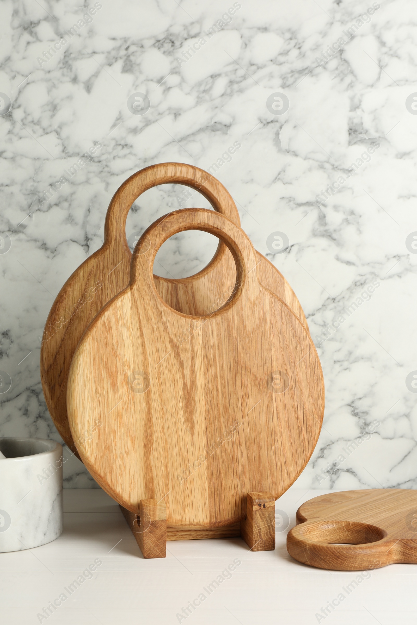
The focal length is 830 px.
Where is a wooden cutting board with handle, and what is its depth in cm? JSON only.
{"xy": [194, 391], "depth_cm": 89.2}
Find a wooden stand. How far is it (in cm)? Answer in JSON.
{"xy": [161, 533], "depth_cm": 85.9}
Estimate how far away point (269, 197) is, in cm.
112.1
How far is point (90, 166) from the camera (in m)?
1.11
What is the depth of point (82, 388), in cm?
85.5
